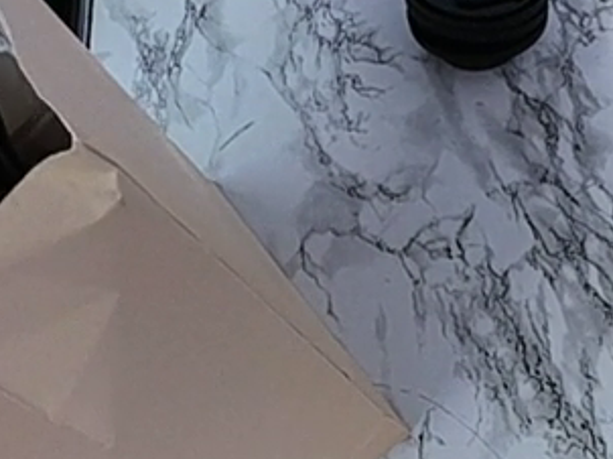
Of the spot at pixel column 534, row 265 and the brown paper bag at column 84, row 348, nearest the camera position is the brown paper bag at column 84, row 348.
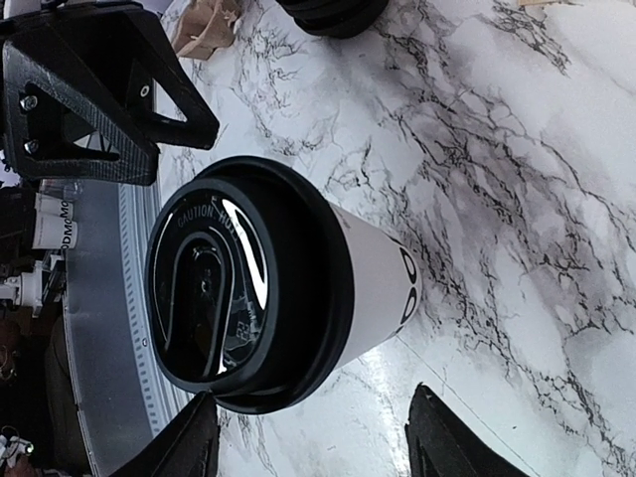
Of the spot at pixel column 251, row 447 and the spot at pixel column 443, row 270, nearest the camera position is the spot at pixel column 443, row 270.
